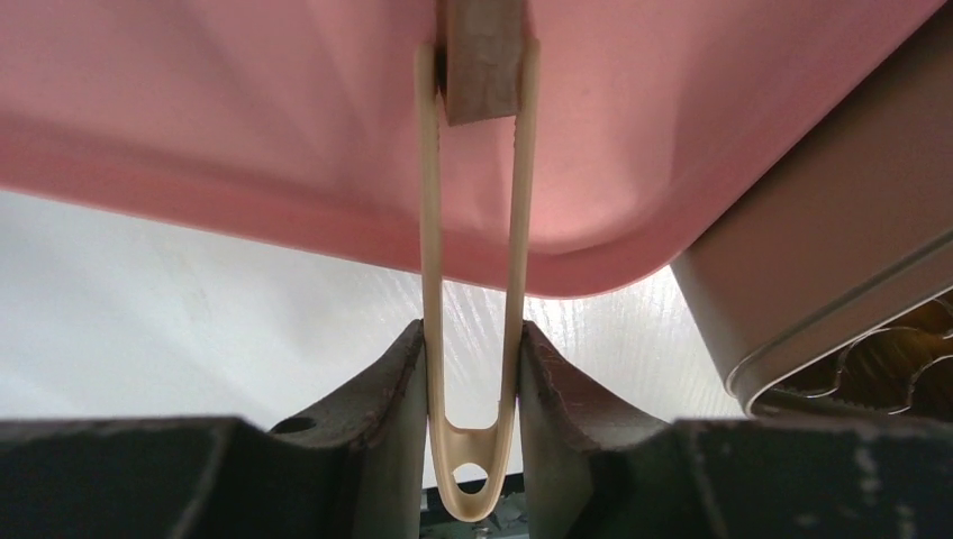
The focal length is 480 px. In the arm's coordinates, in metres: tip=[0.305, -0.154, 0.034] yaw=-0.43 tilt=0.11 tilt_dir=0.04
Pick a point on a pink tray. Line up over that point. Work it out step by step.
Pink tray: pixel (209, 115)
Spot straight below the gripper: (467, 273)
Error right in the image ≈ -0.060 m
Error up in the image ≈ 0.064 m
Image right, in the arm's axes = (cos(yaw), sin(yaw)) = (cos(-0.43), sin(-0.43)) = (0.909, -0.417)
Image up, in the arm's axes = (-sin(yaw), cos(yaw)) = (0.417, 0.909)
Move = error right × image right + error up × image up = -0.060 × (0.909, -0.417) + 0.064 × (0.417, 0.909) = (-0.028, 0.083) m
Target = tip + move = (0.305, -0.154) + (-0.028, 0.083) = (0.277, -0.071) m
Length of the move = √((-0.028)² + 0.083²) = 0.088 m
Lined up to begin with (within 0.02 m)? 0.088 ≥ 0.02, so no
